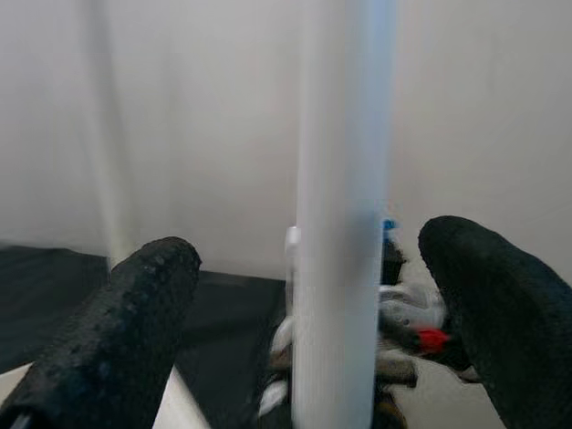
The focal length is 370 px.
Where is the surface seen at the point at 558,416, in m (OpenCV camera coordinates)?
(0.043, 0.032, 0.057)

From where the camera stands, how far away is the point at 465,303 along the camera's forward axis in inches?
3.22

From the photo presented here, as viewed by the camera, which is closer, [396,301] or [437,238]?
[437,238]

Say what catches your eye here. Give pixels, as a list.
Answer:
- plain white wall (195, 113)

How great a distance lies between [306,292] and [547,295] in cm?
4.8

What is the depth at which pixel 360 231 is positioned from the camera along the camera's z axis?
79 mm

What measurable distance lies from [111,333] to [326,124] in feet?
0.176

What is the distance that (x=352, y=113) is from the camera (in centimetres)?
7.2

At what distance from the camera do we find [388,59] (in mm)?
73

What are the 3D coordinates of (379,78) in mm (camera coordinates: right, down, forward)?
(19, -27, 72)

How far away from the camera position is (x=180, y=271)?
86 millimetres

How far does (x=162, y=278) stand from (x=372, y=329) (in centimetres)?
5.7

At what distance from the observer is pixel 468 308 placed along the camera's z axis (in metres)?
0.081

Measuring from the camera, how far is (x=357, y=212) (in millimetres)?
79

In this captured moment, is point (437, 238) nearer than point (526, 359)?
No

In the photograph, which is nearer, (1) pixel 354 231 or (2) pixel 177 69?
(1) pixel 354 231

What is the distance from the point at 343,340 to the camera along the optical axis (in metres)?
0.094
